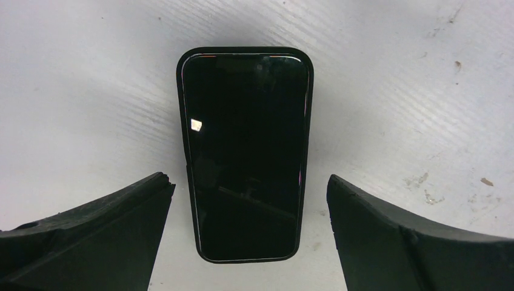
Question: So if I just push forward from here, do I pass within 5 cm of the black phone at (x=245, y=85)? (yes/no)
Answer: yes

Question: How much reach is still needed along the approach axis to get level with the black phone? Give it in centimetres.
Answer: 3.8 cm

